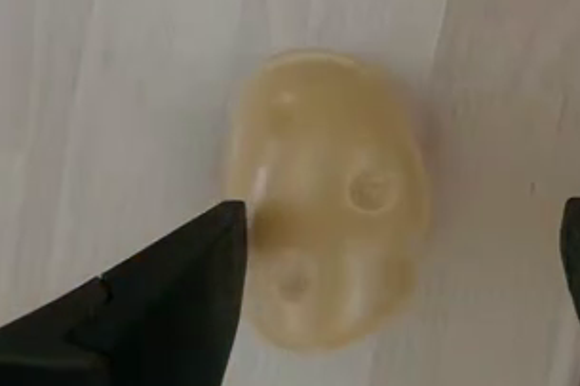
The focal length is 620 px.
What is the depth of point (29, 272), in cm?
14.8
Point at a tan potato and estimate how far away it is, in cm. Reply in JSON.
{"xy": [324, 168], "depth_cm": 11.0}
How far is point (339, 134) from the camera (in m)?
0.11
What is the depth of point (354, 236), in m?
0.11
